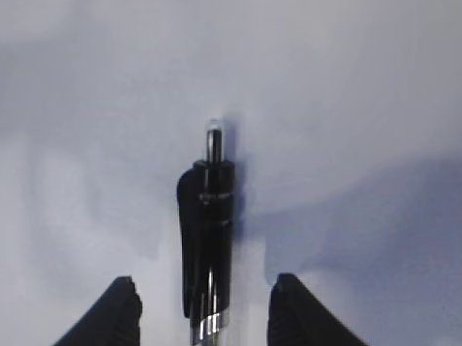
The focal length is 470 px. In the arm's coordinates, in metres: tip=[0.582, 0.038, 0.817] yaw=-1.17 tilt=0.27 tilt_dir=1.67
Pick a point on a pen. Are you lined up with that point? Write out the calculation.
Pen: pixel (207, 294)
Where the gripper would land: (210, 267)
Gap right in the image ≈ 0.000 m
Gap up in the image ≈ -0.009 m
Image right, in the arm's axes = (cos(yaw), sin(yaw)) = (cos(-1.17), sin(-1.17)) = (0.390, -0.921)
Image up, in the arm's axes = (-sin(yaw), cos(yaw)) = (0.921, 0.390)
Move = gap right × image right + gap up × image up = 0.000 × (0.390, -0.921) + (-0.009) × (0.921, 0.390) = (-0.008, -0.004) m
Goal = tip + move = (0.582, 0.038) + (-0.008, -0.004) = (0.574, 0.034) m
Length of the move = √((-0.008)² + (-0.004)²) = 0.009 m
Lined up (within 0.02 m)? 0.009 < 0.02, so yes
